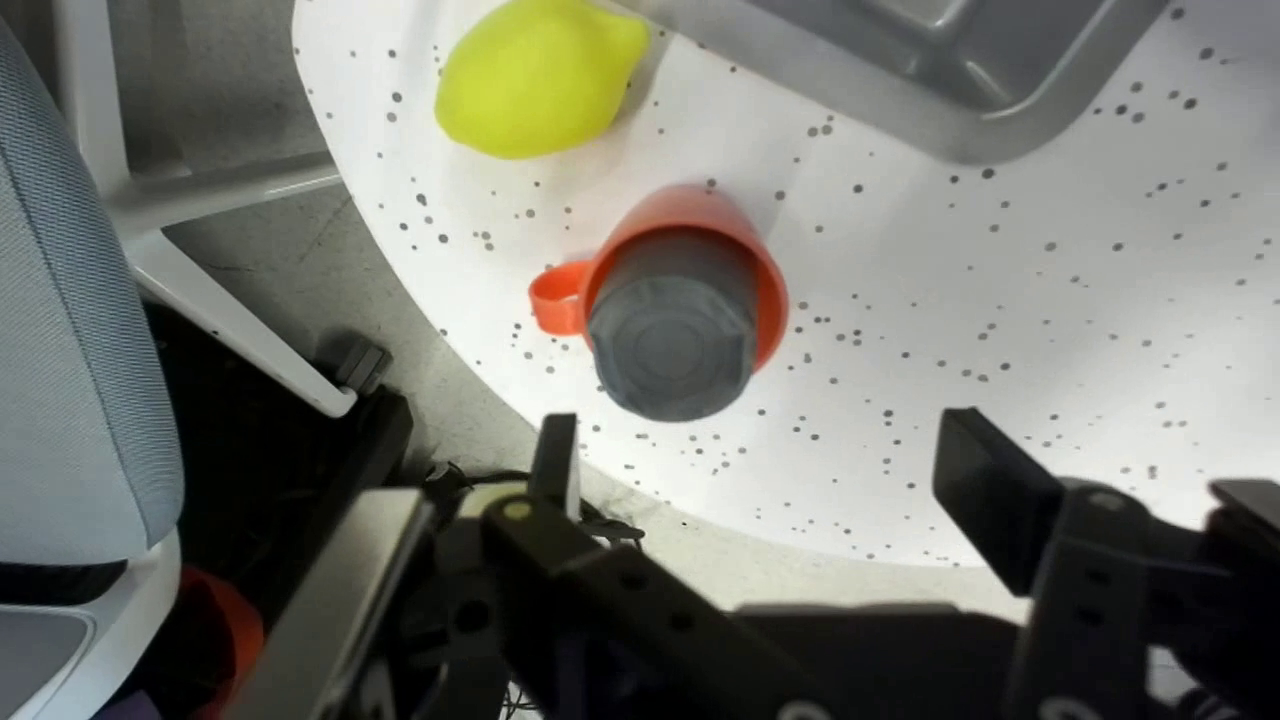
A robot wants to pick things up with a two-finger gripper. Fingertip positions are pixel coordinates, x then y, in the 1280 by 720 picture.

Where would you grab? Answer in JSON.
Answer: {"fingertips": [[555, 345], [830, 284]]}

